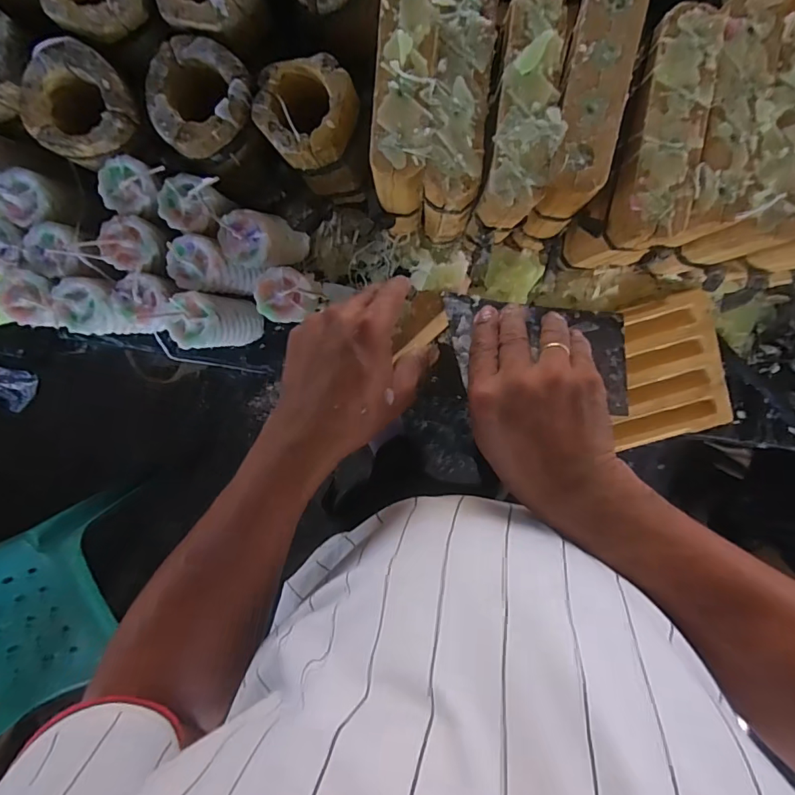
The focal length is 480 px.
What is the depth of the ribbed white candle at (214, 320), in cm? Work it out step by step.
Endpoints: (164, 320), (264, 320)
Actual span ~ 10.8 cm
Span in the image = 264 - 164 = 100 px
Depth = focal length * actual span / span in the image = 480 * 10.8 / 100 = 51.8 cm
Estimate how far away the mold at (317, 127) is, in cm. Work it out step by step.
Endpoints: (263, 69), (365, 197)
Actual span ~ 16.6 cm
Span in the image = sqrt((365 - 263)**2 + (197 - 69)**2) = 164 px
Depth = focal length * actual span / span in the image = 480 * 16.6 / 164 = 48.6 cm
